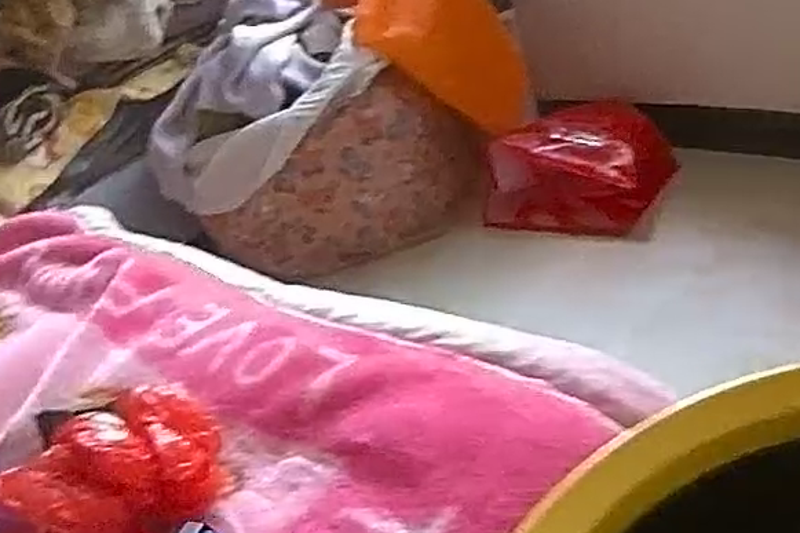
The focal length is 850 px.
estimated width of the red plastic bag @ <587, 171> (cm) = 35.7
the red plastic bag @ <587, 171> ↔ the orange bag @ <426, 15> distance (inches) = 16.4
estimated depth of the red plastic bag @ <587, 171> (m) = 1.508
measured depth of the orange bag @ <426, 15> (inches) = 58.6
